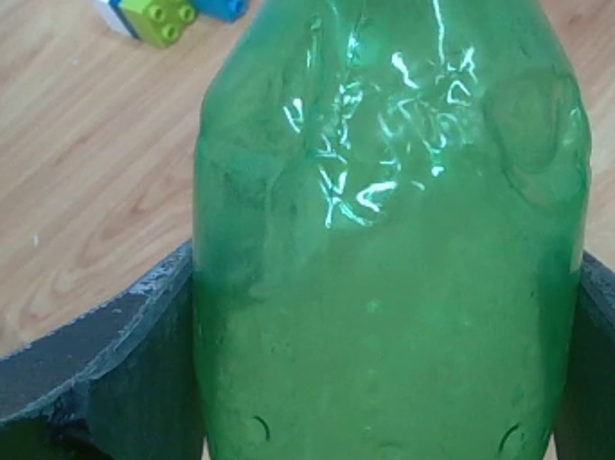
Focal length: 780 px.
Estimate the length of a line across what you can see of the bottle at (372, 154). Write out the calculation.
Physical size ≈ 5.5 cm
Edges: (196, 152), (588, 158)
Size in the image = √((588 − 196)² + (158 − 152)²) = 392 px
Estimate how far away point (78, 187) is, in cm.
41.8
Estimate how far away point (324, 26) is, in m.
0.101
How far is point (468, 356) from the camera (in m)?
0.100
